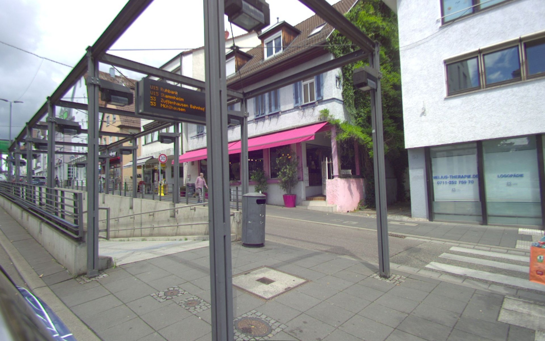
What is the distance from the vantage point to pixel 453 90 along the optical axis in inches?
367

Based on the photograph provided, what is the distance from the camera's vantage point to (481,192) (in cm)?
903

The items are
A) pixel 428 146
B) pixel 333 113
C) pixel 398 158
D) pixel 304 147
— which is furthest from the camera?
pixel 398 158

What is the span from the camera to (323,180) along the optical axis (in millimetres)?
14013

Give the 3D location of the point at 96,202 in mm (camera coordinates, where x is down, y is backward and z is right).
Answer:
(1457, -12848, -7805)

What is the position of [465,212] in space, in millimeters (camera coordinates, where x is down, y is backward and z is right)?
(1380, -9326, 6486)

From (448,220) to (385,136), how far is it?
22.8 feet

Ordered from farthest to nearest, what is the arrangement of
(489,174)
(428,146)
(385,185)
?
1. (428,146)
2. (489,174)
3. (385,185)

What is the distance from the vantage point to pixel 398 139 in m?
13.2

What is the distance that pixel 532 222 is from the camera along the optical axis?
815 centimetres

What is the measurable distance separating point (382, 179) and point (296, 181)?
987cm

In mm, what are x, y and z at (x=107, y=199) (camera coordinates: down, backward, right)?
(1221, -11711, -6666)

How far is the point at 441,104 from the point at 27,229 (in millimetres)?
12396

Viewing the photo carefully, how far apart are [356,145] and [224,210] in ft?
22.8

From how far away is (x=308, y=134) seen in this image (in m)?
11.8

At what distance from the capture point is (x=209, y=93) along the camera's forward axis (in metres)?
1.96

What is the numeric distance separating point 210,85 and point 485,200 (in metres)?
9.92

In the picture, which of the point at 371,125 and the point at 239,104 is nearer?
the point at 371,125

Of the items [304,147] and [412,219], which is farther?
[304,147]

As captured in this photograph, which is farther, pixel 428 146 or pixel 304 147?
pixel 304 147

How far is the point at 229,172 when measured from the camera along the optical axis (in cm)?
1794

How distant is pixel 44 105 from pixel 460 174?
12.0m

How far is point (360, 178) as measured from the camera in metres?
13.5
